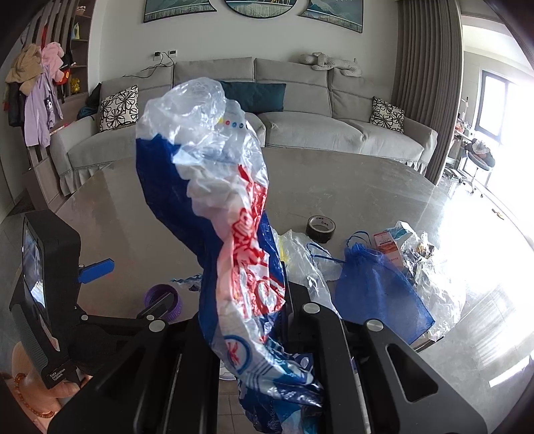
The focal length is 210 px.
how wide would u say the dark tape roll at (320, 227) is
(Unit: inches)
1.9 in
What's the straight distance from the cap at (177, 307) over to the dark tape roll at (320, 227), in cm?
Around 24.3 cm, point to point.
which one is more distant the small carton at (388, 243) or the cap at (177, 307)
The small carton, by depth.
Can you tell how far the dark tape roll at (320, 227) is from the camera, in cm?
It's roughly 32.6 cm from the lens.
